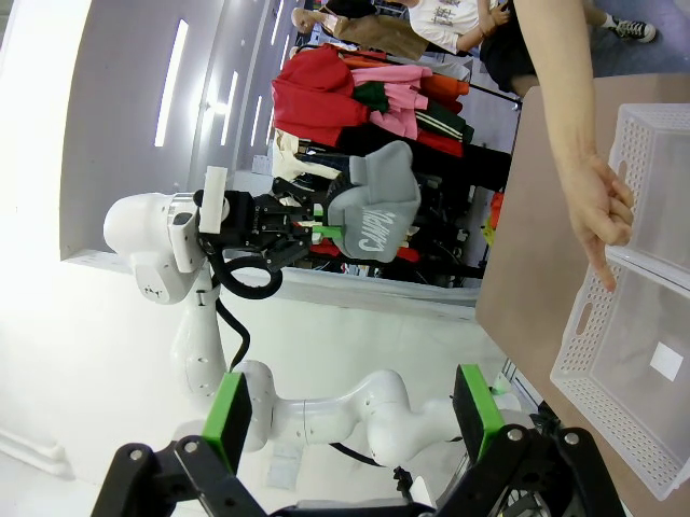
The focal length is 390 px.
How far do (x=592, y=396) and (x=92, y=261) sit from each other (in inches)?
84.84

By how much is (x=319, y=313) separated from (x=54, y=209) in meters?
1.481

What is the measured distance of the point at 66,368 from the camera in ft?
5.983

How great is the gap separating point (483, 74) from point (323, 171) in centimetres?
209.2

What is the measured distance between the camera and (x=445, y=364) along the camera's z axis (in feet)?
6.608

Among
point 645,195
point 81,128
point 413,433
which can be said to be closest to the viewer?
point 645,195

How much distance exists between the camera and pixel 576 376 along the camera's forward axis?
0.517 meters

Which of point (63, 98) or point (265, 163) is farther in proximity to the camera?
point (265, 163)

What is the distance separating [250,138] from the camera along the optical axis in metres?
5.746

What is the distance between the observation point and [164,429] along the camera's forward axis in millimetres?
1980

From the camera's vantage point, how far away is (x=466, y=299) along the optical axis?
2268 millimetres

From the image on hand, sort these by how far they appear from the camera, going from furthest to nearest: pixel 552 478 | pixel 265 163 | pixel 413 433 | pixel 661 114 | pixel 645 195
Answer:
1. pixel 265 163
2. pixel 413 433
3. pixel 645 195
4. pixel 661 114
5. pixel 552 478

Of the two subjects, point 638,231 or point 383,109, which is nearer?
point 638,231

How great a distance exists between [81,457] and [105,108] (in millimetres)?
2287

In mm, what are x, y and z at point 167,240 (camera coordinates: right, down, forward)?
(-249, -35, 498)

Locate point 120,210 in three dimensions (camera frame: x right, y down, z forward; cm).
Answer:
(-33.3, -8.1, 49.8)

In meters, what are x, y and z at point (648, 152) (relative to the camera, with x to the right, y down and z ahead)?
(0.434, -0.165, 0.432)

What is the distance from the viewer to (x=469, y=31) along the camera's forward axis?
1.508 m

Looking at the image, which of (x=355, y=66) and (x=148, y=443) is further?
(x=148, y=443)

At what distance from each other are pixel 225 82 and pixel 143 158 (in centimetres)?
200.1

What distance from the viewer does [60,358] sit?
5.911ft

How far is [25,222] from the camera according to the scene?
157.0cm

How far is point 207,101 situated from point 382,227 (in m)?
3.898
